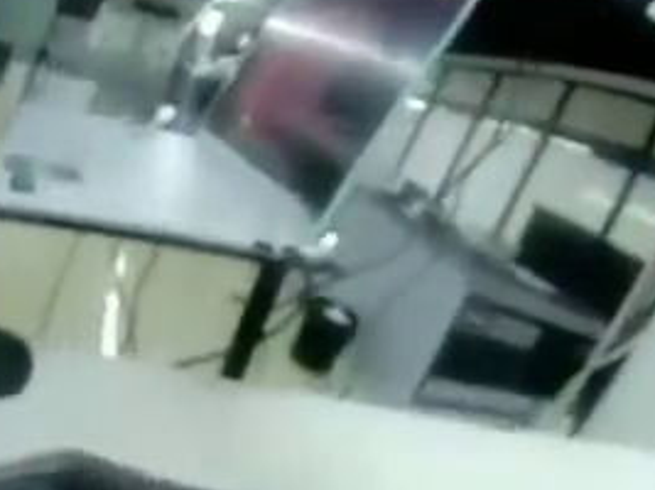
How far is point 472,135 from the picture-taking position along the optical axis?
457.1 centimetres

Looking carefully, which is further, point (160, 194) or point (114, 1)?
point (114, 1)

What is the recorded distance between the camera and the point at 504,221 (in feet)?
13.363

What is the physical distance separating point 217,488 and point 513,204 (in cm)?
409.7

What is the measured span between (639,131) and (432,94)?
2.300 meters

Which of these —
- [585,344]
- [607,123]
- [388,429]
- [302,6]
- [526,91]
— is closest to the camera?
[388,429]

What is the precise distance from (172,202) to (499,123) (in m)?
4.424

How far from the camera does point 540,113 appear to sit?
4.037 meters

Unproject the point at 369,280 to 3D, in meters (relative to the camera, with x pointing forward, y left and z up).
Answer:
(2.421, -0.195, -0.166)

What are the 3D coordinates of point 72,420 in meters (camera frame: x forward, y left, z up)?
(0.288, 0.164, -0.105)

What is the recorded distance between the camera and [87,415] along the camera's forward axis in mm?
299

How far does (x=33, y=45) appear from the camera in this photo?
3350 millimetres

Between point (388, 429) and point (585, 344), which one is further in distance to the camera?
point (585, 344)

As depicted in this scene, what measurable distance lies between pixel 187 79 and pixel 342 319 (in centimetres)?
280.8

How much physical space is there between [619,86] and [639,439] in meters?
2.623

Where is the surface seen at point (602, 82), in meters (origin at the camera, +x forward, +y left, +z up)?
(3.514, -2.079, 1.356)

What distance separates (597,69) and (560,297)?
229.1cm

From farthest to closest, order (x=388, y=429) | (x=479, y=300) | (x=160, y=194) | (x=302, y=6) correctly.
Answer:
(x=479, y=300) → (x=302, y=6) → (x=388, y=429) → (x=160, y=194)

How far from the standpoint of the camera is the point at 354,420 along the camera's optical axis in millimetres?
444

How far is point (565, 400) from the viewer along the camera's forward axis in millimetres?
2359

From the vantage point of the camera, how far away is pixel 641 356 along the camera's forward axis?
2194mm

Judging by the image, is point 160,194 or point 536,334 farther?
point 536,334

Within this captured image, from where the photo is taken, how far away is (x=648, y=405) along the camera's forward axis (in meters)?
2.105
